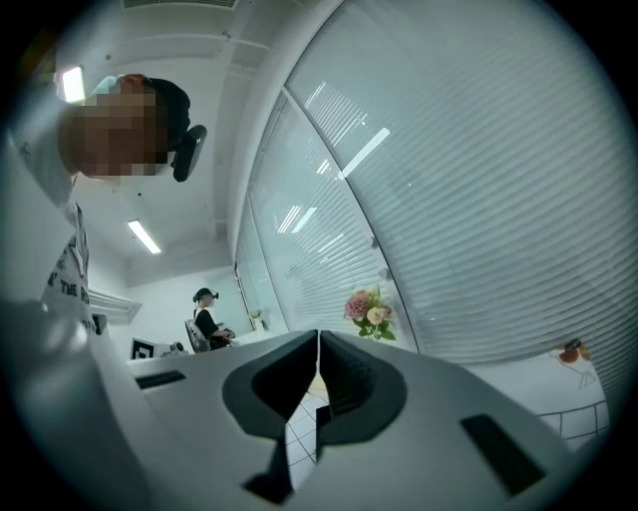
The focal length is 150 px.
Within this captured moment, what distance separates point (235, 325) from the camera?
332.5cm

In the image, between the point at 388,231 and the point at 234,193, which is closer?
the point at 388,231

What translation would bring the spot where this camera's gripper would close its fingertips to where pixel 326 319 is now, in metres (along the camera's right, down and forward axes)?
(0.035, 0.296, 0.672)

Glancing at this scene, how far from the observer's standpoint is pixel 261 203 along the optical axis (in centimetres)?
123.2

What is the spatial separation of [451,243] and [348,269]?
1.218ft

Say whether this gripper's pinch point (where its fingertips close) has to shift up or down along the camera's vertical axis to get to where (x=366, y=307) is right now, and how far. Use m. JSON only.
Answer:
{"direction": "down", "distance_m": 0.084}

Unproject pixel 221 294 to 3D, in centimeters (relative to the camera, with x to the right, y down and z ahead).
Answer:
(-256.9, 101.9, 340.9)

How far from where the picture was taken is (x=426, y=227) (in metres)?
0.344

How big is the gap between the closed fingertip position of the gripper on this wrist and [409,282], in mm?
404

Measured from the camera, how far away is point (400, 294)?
43.1 centimetres

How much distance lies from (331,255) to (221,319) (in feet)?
12.899

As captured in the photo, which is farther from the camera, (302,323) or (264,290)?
(264,290)

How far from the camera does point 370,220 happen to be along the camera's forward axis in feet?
1.561

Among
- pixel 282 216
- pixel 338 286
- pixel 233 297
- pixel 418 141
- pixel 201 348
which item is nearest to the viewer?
pixel 418 141

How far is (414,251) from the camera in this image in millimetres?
382

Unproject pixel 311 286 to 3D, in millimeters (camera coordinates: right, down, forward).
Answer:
(-55, 177, 831)

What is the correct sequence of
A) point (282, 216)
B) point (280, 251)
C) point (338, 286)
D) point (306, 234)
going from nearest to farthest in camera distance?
point (338, 286)
point (306, 234)
point (282, 216)
point (280, 251)

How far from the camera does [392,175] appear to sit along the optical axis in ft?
1.258

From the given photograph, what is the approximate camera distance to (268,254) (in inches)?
50.33

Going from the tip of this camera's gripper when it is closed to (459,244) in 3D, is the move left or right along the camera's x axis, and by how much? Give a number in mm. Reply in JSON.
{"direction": "right", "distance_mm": 337}

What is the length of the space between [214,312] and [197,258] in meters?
1.488

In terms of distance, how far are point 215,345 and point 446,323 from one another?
2.007m

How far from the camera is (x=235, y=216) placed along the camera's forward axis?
7.256 feet

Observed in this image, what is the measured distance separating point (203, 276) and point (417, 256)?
4449 millimetres

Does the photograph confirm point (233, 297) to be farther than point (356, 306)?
Yes

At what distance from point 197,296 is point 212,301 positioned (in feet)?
0.638

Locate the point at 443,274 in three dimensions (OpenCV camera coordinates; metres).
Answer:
(0.316, 0.051, 0.327)
